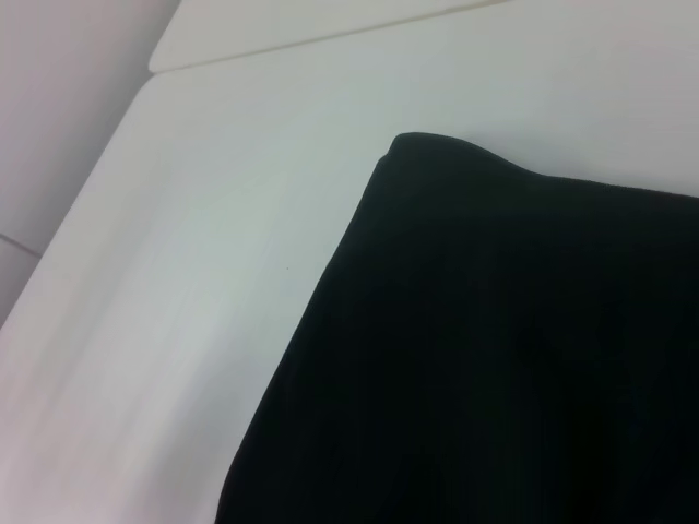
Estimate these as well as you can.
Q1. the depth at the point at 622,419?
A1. 22.2 cm

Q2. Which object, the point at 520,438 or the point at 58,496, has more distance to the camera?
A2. the point at 58,496

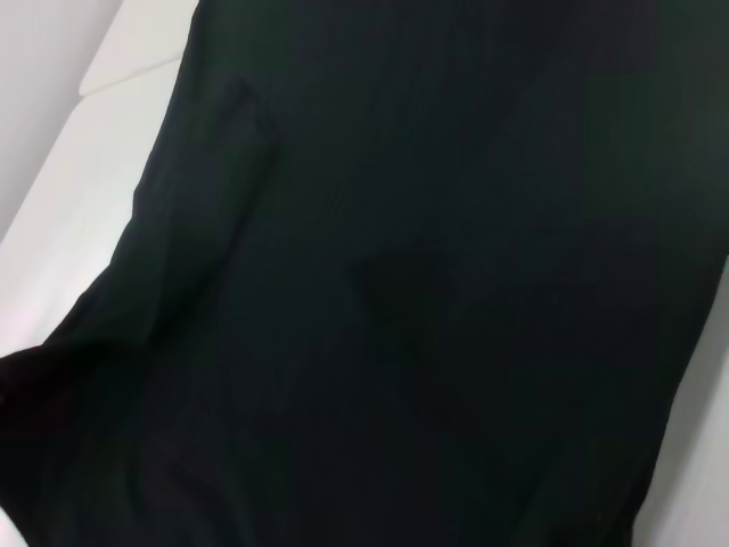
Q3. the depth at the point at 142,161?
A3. 58.8 cm

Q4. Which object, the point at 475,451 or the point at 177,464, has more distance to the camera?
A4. the point at 177,464

